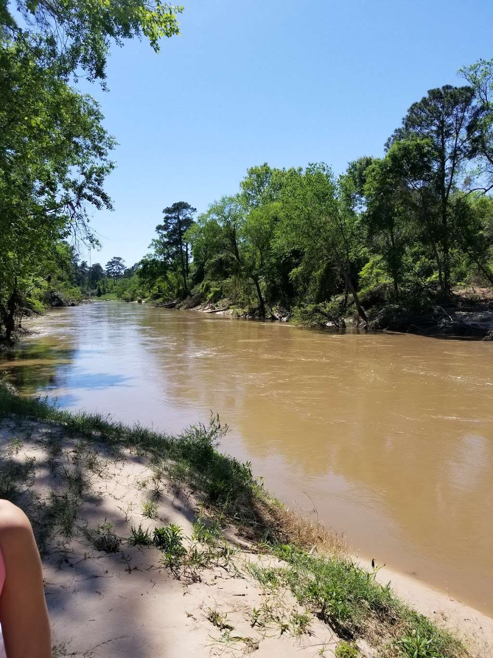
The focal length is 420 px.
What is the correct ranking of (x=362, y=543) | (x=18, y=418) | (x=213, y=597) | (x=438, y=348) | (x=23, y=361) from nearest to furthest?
1. (x=213, y=597)
2. (x=362, y=543)
3. (x=18, y=418)
4. (x=23, y=361)
5. (x=438, y=348)

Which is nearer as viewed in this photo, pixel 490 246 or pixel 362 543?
pixel 362 543

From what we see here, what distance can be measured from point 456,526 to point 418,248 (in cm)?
2883

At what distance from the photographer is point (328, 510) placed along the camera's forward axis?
5480mm

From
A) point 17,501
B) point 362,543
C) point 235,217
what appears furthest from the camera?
point 235,217

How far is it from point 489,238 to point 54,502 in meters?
30.1

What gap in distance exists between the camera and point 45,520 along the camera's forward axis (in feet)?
11.1

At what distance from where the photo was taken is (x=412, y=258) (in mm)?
31516

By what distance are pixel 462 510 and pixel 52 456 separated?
5.15 metres

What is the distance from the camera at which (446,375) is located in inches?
553

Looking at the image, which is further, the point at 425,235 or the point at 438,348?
the point at 425,235

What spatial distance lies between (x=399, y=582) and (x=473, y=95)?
30.7 metres

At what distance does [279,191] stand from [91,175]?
114 ft

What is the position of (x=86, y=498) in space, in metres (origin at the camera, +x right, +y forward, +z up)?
(-1.48, 3.85, -1.57)

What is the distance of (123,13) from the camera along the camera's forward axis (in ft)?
27.4

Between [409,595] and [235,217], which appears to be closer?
[409,595]

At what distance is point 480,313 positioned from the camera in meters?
25.1

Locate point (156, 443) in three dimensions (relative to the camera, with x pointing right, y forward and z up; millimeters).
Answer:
(-1245, 5734, -1580)

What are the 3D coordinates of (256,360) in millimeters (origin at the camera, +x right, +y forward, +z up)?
(431, 17328, -1324)

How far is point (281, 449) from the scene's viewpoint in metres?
7.53

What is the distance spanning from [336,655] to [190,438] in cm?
385

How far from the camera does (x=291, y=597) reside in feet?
9.29

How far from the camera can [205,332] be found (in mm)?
28547
